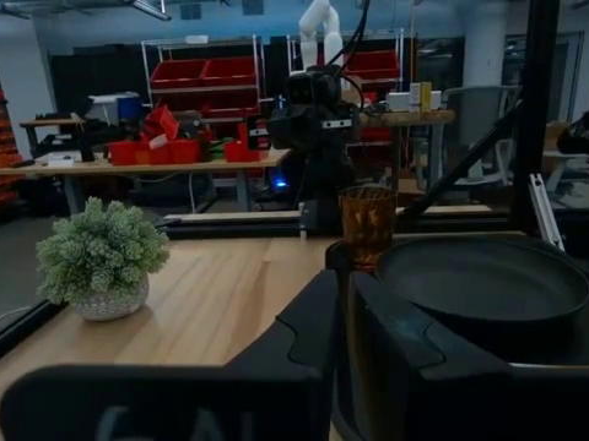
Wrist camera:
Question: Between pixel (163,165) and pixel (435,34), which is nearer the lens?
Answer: pixel (163,165)

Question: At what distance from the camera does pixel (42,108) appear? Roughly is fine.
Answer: 15 feet

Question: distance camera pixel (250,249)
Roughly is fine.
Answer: 2 feet

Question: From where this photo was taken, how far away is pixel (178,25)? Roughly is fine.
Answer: 14 feet

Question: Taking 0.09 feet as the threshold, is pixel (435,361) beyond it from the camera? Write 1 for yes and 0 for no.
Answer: 1

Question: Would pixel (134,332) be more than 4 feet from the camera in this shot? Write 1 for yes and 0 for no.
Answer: 0

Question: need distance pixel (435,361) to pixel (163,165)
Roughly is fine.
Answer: 7 feet

